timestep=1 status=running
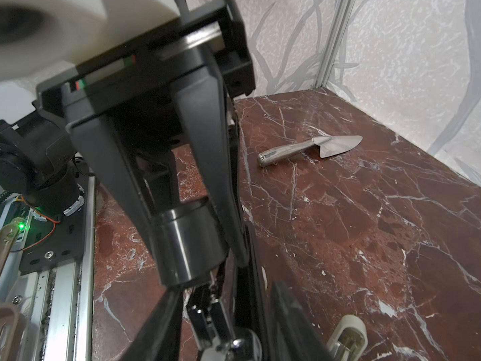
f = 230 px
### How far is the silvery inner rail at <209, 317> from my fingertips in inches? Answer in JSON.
{"result_in": 0.4}

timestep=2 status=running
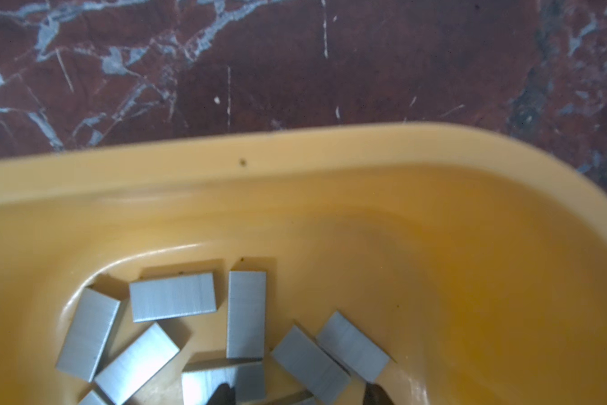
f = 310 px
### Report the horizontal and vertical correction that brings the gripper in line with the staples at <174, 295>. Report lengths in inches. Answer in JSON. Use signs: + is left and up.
{"left_in": 1.5, "up_in": 0.9}

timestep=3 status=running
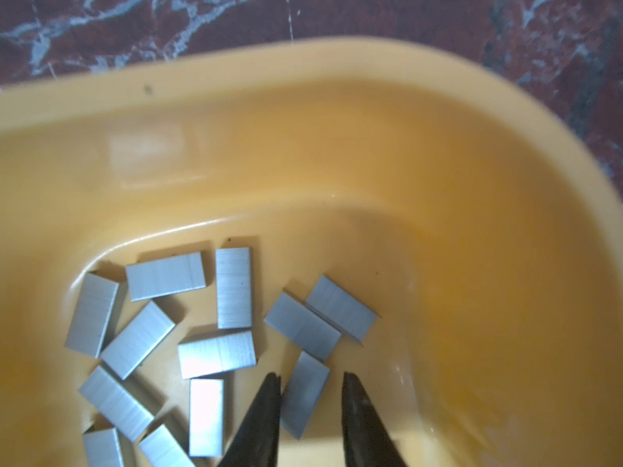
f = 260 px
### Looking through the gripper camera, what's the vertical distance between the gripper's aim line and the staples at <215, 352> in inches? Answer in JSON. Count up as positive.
{"up_in": 0.4}

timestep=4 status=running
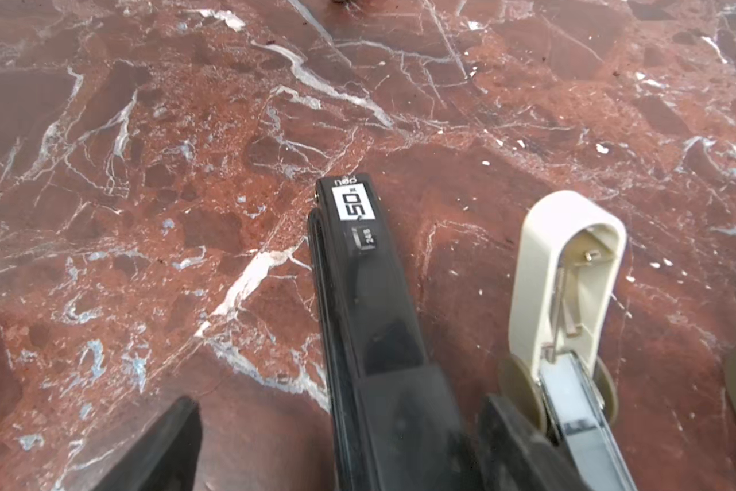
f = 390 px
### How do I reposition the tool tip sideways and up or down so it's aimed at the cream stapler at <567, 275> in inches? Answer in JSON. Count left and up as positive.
{"left_in": -3.0, "up_in": 0.4}

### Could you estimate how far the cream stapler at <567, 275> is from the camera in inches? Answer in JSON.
{"result_in": 4.8}

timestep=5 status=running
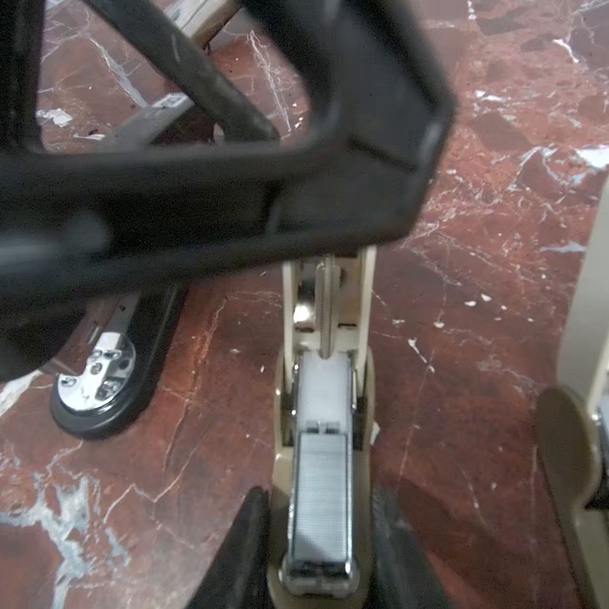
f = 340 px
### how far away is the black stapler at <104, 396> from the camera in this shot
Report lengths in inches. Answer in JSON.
{"result_in": 4.7}

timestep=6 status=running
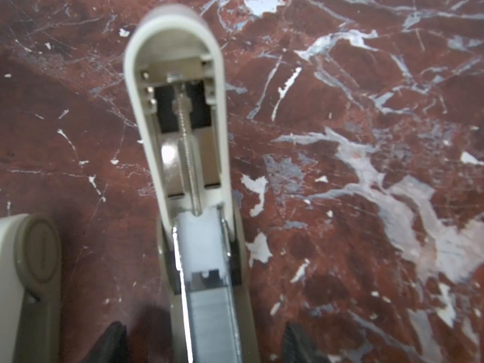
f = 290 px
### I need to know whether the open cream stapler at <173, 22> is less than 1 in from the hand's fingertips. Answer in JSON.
{"result": false}

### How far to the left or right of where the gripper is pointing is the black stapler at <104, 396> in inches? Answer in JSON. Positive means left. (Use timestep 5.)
{"left_in": 2.8}

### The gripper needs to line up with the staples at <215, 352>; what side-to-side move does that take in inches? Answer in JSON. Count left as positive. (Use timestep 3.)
{"left_in": 1.3}

